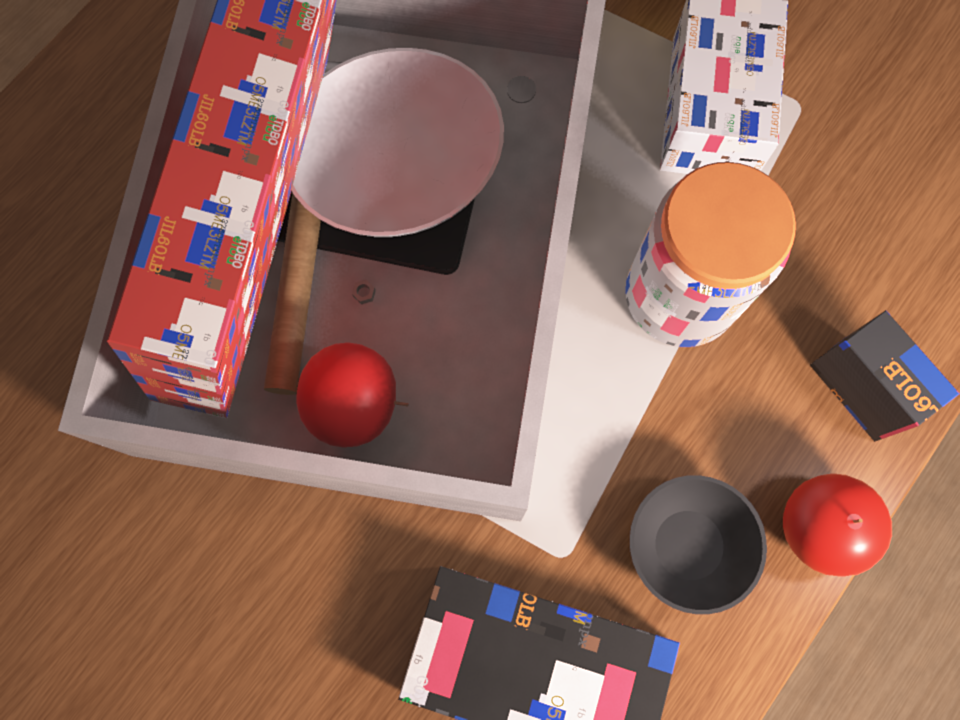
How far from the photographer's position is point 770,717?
146.4cm

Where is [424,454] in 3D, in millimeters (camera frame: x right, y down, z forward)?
(-42, 72, 677)

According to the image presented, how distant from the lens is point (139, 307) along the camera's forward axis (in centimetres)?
44.0

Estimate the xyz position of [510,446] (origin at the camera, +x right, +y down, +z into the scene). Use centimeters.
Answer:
(2.3, 6.6, 67.8)

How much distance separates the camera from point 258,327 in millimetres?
702

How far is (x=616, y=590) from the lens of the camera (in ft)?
2.148

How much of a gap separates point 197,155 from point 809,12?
561mm

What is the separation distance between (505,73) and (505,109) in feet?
0.110

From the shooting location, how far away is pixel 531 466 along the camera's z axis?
1.827ft

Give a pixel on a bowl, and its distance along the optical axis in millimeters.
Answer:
(698, 544), 658 millimeters

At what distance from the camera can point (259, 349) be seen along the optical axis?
0.698 m

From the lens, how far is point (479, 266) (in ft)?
2.336

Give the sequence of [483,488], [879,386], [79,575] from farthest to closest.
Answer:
[79,575], [879,386], [483,488]

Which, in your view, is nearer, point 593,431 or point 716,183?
point 716,183

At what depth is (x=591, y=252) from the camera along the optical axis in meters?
0.717

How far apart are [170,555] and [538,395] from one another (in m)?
0.309

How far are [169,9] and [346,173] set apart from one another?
234 mm
